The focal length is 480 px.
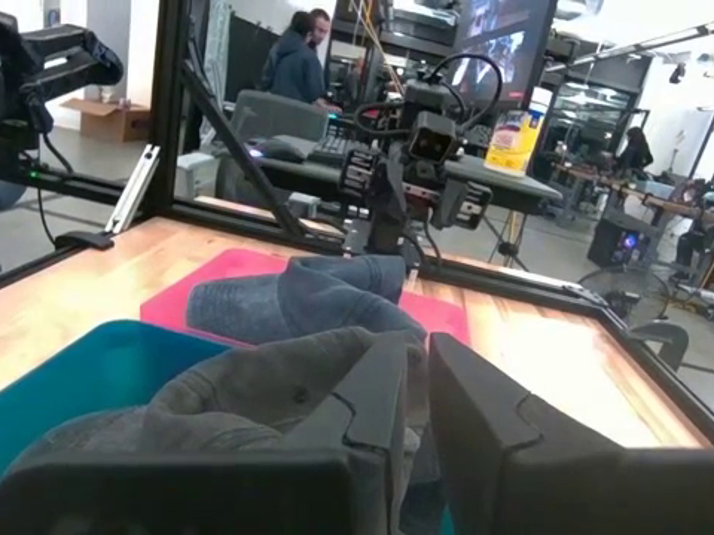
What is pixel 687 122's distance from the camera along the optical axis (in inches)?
166.16

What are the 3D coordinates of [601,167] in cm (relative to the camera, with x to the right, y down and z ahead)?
(238.4, -97.7, 457.2)

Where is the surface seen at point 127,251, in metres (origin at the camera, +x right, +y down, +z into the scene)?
(-0.288, -0.019, 0.615)

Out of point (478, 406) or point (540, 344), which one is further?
point (540, 344)

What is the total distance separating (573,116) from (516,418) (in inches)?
208.09

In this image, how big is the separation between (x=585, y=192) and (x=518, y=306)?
441.2 centimetres

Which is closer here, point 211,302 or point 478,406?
point 478,406

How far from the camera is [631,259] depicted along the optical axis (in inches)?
148.37

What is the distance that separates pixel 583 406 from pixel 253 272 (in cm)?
37.4

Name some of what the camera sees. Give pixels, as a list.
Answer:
- grey hat [244, 401]

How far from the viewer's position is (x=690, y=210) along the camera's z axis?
371.3 cm

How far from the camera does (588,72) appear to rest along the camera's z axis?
4551 millimetres

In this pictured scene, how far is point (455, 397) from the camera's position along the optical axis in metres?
0.082

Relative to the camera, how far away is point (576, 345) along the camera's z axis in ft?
2.089

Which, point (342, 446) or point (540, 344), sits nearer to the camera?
point (342, 446)

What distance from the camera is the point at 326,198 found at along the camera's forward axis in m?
1.077

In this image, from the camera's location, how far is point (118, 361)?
0.332 meters

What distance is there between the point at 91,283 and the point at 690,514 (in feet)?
1.883
